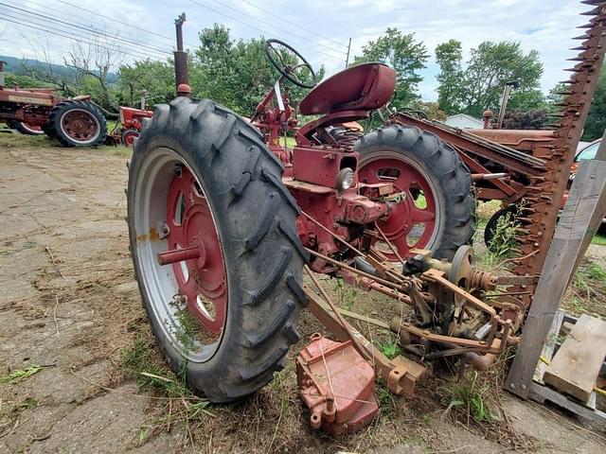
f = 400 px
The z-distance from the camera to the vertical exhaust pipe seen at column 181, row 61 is 3.70m.
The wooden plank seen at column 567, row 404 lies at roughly 1.80m from the camera.
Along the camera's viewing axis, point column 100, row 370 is 1.93m out.
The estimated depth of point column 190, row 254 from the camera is 1.88m.
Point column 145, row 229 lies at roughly 2.13m from the camera.
